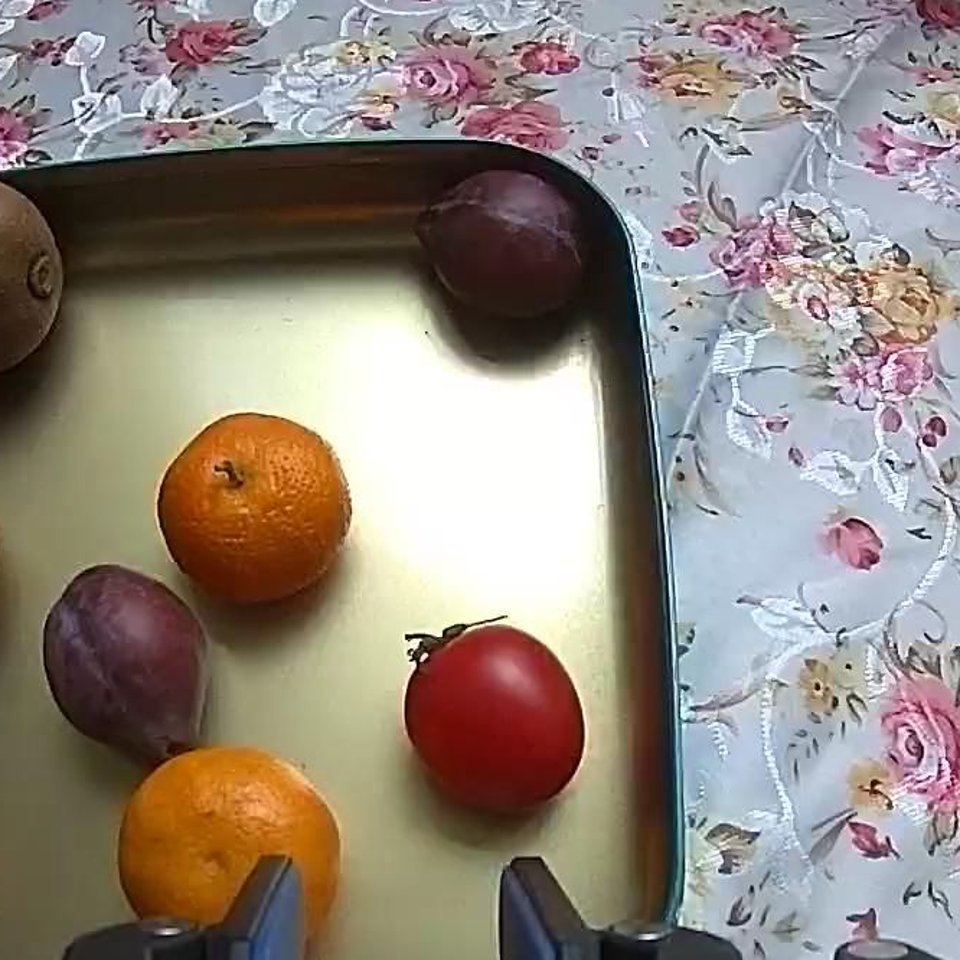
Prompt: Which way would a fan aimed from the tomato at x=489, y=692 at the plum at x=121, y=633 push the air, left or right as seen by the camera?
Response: left

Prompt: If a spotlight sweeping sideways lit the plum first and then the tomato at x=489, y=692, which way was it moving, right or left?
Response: right

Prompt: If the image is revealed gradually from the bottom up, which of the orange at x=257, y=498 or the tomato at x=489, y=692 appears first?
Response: the tomato

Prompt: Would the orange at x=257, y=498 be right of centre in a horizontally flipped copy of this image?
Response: yes

